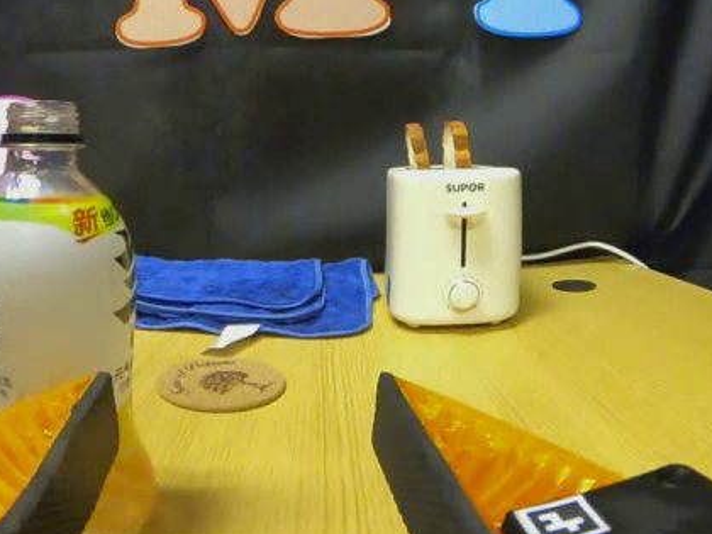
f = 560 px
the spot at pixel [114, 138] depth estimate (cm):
66.9
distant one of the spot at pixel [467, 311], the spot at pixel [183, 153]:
spot at pixel [183, 153]
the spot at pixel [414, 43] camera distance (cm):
65.1
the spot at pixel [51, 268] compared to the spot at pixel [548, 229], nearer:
spot at pixel [51, 268]
